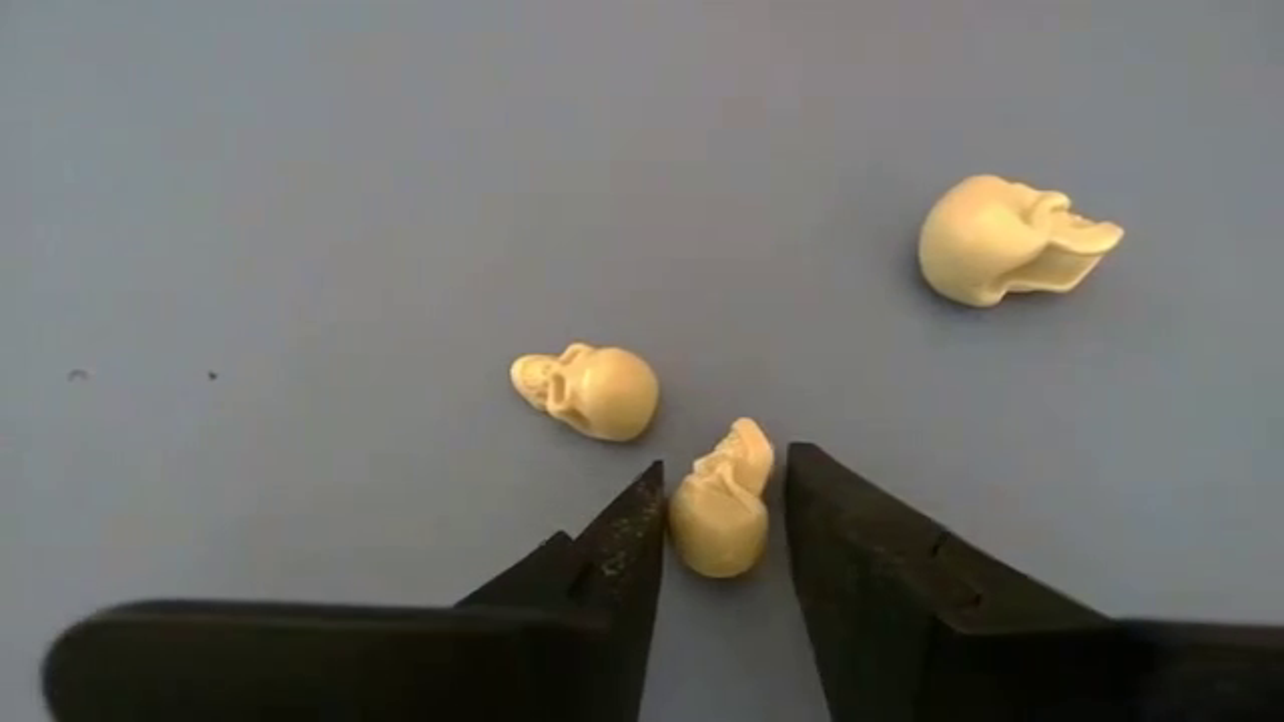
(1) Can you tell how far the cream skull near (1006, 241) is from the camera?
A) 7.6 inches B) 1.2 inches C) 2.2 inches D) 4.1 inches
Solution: D) 4.1 inches
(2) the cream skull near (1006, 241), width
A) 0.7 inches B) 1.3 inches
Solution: A) 0.7 inches
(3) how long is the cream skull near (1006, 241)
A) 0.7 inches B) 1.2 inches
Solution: B) 1.2 inches
